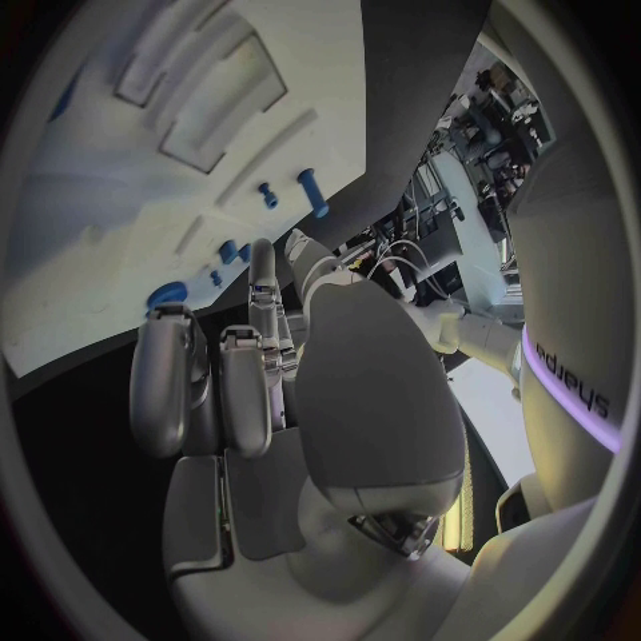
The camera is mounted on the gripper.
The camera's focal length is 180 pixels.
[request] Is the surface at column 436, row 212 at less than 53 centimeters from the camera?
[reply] No.
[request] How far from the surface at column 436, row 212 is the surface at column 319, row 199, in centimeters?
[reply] ~159.8 centimeters
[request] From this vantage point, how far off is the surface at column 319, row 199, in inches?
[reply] 6.9 inches from the camera.
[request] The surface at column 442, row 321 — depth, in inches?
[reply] I'd estimate 16.2 inches.
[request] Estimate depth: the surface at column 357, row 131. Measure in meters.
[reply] Somewhere near 0.154 meters.
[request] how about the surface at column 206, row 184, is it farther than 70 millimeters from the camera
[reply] Yes.
